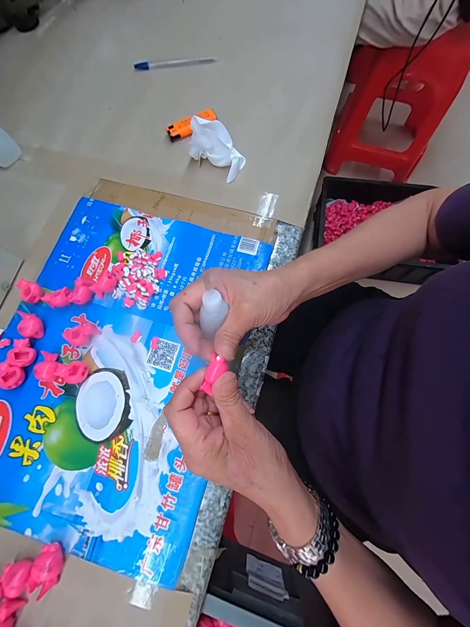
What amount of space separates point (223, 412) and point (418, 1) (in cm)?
114.7

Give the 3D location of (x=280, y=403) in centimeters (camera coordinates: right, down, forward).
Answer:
(8.0, 15.7, 43.7)

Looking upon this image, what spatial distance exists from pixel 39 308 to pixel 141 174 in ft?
0.783

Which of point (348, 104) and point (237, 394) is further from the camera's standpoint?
point (348, 104)

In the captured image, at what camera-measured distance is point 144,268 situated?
0.326 meters

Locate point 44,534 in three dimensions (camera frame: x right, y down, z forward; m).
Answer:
(-0.199, 0.230, 0.260)

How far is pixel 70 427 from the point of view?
0.287 m

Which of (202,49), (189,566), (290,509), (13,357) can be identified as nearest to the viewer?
(290,509)

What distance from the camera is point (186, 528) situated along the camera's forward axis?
0.257 meters

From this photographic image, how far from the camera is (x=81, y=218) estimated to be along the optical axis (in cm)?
36.0

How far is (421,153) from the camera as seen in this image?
1082mm

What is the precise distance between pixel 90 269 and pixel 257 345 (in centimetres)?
24.6

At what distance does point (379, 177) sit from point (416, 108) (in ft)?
1.173

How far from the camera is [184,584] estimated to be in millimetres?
251

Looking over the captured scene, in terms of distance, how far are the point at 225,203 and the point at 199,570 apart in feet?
1.417

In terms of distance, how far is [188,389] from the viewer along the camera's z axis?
0.673ft

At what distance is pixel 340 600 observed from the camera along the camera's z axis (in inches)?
7.79

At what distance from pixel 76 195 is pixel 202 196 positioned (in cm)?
19.1

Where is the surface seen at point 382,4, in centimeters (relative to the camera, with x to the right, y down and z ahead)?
(40.2, -84.2, 68.2)

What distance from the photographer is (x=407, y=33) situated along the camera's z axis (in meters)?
0.732

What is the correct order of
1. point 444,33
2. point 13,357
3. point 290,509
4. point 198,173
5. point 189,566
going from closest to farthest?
point 290,509 → point 189,566 → point 13,357 → point 198,173 → point 444,33

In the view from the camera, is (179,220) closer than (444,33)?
Yes

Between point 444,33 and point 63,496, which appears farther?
point 444,33
